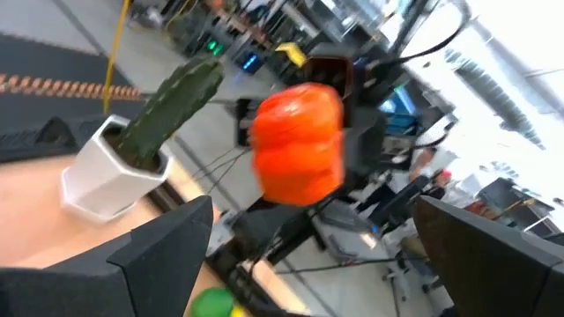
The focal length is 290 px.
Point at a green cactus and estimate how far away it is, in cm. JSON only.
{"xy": [187, 89], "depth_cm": 41.5}
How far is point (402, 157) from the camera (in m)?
0.28
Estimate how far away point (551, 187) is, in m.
3.80
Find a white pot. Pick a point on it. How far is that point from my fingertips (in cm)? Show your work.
Where the fingertips would meet: at (310, 211), depth: about 11.0 cm
White pot: at (104, 185), depth: about 44.3 cm
Forward = object depth - fingertip depth = 44.3 - 11.0 = 33.3 cm
Right of the fingertips: about -29.1 cm
Down from the fingertips: about 1.9 cm
Straight-line distance = sqrt(forward^2 + right^2 + down^2) = sqrt(33.3^2 + (-29.1)^2 + 1.9^2) = 44.3 cm
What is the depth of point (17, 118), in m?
1.46
